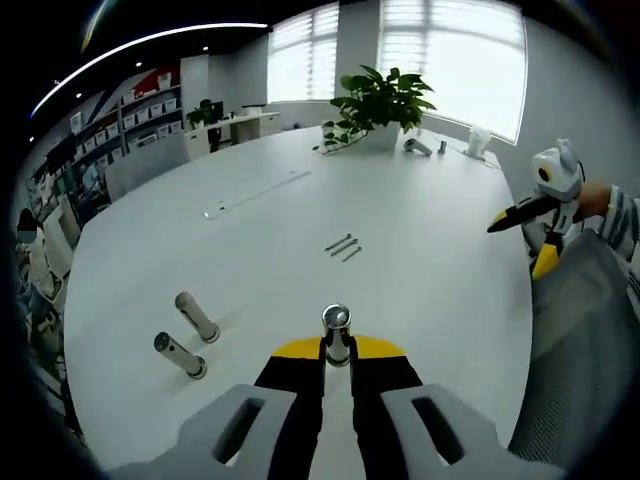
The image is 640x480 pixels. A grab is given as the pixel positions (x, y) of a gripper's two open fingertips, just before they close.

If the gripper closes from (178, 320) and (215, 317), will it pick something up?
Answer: Yes

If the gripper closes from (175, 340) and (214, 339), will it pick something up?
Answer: No

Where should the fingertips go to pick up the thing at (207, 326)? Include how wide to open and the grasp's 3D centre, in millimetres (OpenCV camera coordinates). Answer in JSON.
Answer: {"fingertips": [[182, 330], [211, 304]], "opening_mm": 43, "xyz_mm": [-136, 72, 168]}

